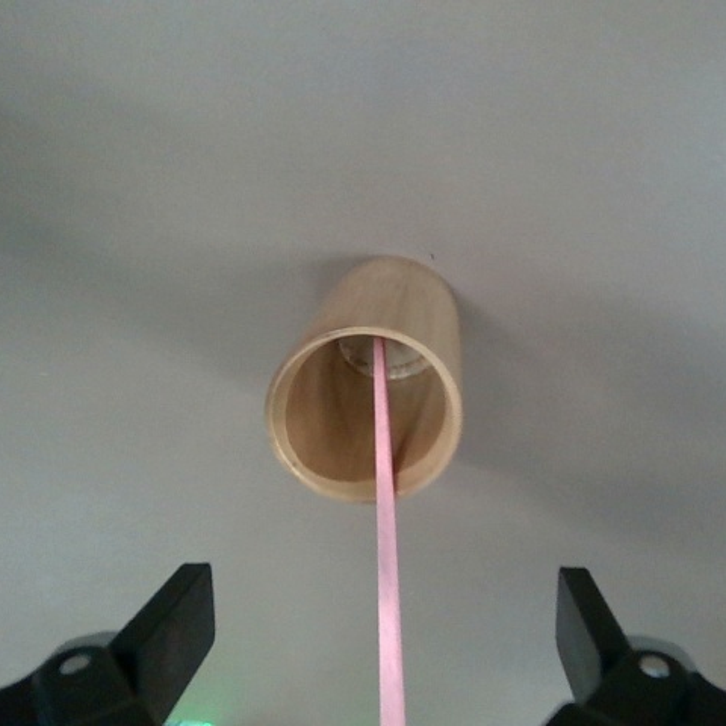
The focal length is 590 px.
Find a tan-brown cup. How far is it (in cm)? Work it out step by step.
Pixel: (394, 298)
Opposite edges: (271, 383), (460, 376)
Apparent size = √((460 − 271)² + (383 − 376)²) = 189 px
Real size ≈ 7.5 cm
Depth = focal length × real size / apparent size = 590 × 7.5 / 189 = 23.4 cm
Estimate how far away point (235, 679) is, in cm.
47.7
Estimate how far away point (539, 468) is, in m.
0.385
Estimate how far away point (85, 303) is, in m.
0.351
